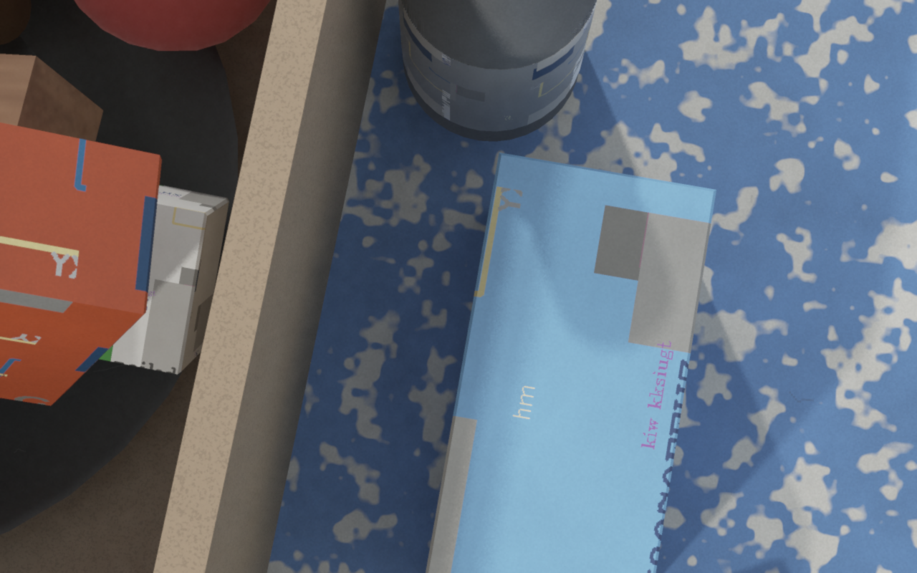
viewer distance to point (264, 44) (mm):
692
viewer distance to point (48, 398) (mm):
578
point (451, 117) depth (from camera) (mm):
670
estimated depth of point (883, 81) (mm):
694
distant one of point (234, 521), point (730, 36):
point (730, 36)
